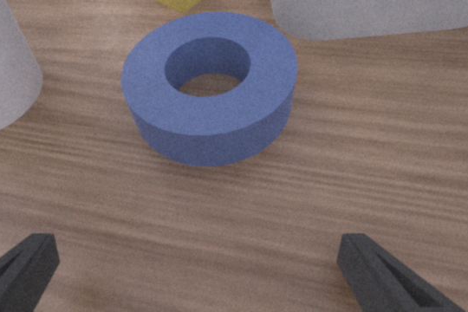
Estimate the camera's range to the roll of tape at pixel (x=219, y=117).
1: 7 cm 2: 11 cm 3: 24 cm 4: 16 cm
Answer: 2
How far in front of the tool tip does the spot at (x=343, y=146) sit along the approach axis, ignoring sideways offset?
1: 4 cm 2: 12 cm 3: 7 cm 4: 22 cm
Answer: 1
I want to know the distance between the gripper fingertips and the spot at (x=151, y=122).
1: 4 cm 2: 3 cm
Answer: 1
how far is the spot at (x=26, y=149) away from the gripper tips
1: 4 cm 2: 18 cm 3: 9 cm
Answer: 3
With depth held fixed, what translation aligns the gripper with the roll of tape at pixel (x=219, y=117)?
1: right by 1 cm, down by 3 cm 2: right by 1 cm, up by 3 cm
Answer: 2
